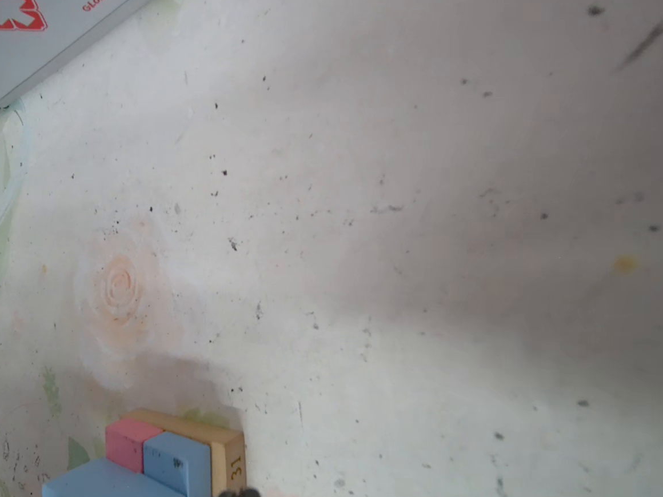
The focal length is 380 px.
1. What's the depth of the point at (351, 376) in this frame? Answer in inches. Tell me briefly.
The camera is 6 inches from the point at (351, 376).
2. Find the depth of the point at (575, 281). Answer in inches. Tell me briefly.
5 inches from the camera.
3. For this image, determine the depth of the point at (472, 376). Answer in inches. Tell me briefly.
That's 5 inches.
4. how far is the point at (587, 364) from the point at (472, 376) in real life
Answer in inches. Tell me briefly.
1 inch
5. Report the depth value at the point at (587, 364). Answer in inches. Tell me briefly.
Roughly 5 inches.
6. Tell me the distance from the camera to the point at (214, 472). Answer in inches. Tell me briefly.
Its depth is about 6 inches.
